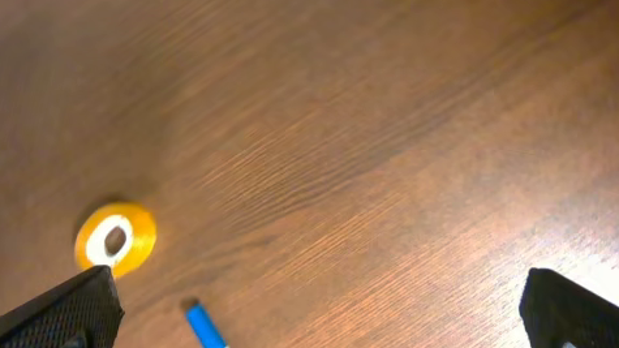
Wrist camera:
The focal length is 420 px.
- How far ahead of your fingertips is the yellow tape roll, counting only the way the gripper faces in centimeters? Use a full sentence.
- Looking down the gripper's axis, the fingertips are behind the yellow tape roll by 19.2 centimetres.
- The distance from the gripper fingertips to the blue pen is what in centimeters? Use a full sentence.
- The separation between the fingertips and the blue pen measures 26.3 centimetres.
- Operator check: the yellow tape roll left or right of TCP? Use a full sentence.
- The side of the gripper that the yellow tape roll is on is the left.
